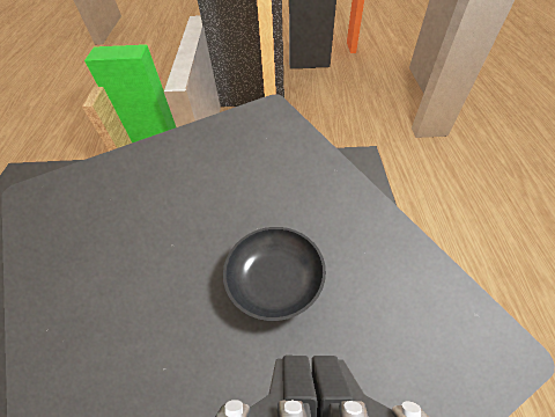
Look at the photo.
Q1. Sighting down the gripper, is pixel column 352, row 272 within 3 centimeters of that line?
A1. No

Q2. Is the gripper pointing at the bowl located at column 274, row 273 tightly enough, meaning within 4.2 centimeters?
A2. Yes

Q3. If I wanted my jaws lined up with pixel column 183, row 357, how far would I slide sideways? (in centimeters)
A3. Left 9.8 centimeters

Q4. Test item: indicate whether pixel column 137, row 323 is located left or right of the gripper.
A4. Left

